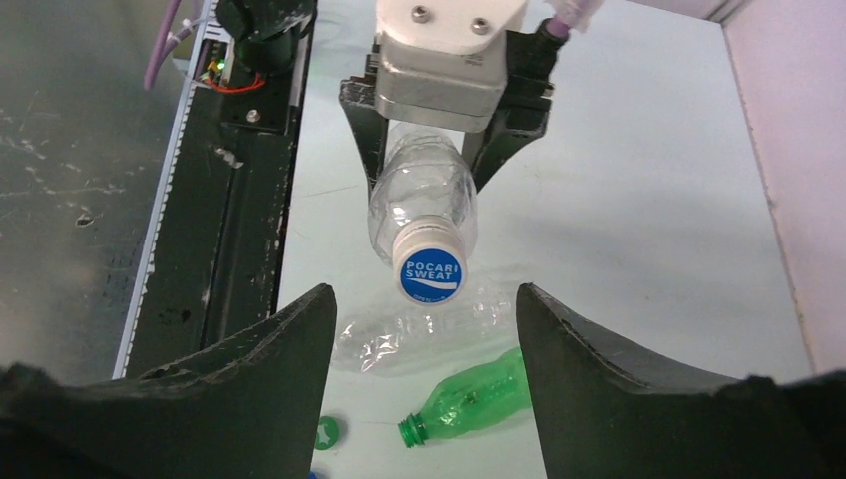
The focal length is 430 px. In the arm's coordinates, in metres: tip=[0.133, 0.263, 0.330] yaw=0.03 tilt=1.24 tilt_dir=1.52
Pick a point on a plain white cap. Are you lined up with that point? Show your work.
Plain white cap: pixel (430, 232)
Spot straight below the gripper: (411, 304)
Gap right in the image ≈ 0.005 m
Gap up in the image ≈ 0.027 m
Image right, in the arm's axes = (cos(yaw), sin(yaw)) = (cos(0.03), sin(0.03)) = (1.000, 0.030)
Image up, in the arm's axes = (-sin(yaw), cos(yaw)) = (-0.030, 1.000)
Move = gap right × image right + gap up × image up = 0.005 × (1.000, 0.030) + 0.027 × (-0.030, 1.000) = (0.004, 0.027) m
Target = tip + move = (0.133, 0.263) + (0.004, 0.027) = (0.137, 0.290) m
Distance to move = √(0.004² + 0.027²) = 0.027 m
Lined up (within 0.02 m)? 0.027 ≥ 0.02, so no
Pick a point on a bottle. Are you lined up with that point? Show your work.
Bottle: pixel (480, 394)
Spot straight below the gripper: (411, 304)
Gap right in the image ≈ 0.120 m
Gap up in the image ≈ -0.033 m
Image right, in the arm's axes = (cos(yaw), sin(yaw)) = (cos(0.03), sin(0.03)) = (1.000, 0.030)
Image up, in the arm's axes = (-sin(yaw), cos(yaw)) = (-0.030, 1.000)
Move = gap right × image right + gap up × image up = 0.120 × (1.000, 0.030) + (-0.033) × (-0.030, 1.000) = (0.121, -0.029) m
Target = tip + move = (0.133, 0.263) + (0.121, -0.029) = (0.254, 0.234) m
Distance to move = √(0.121² + (-0.029)²) = 0.124 m
Lined up (within 0.02 m)? 0.124 ≥ 0.02, so no
